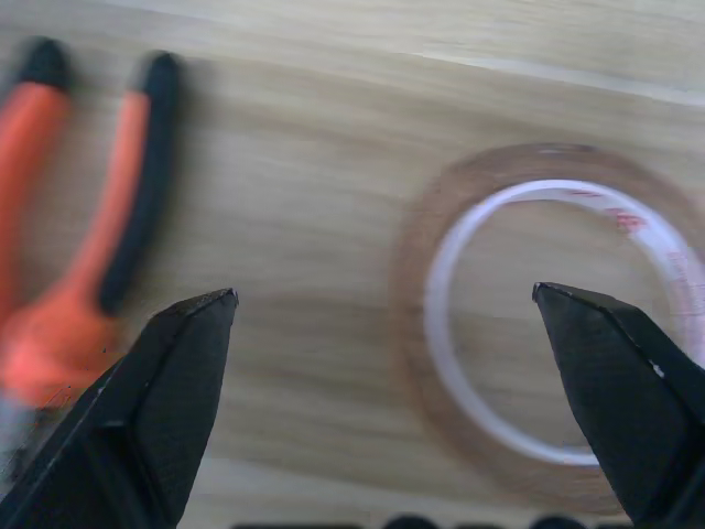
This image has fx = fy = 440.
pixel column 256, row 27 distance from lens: 15.3 centimeters
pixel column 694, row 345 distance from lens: 13.2 centimeters
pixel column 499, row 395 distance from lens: 12.2 centimeters
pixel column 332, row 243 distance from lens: 13.4 centimeters
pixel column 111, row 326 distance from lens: 11.3 centimeters
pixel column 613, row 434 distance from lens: 7.3 centimeters
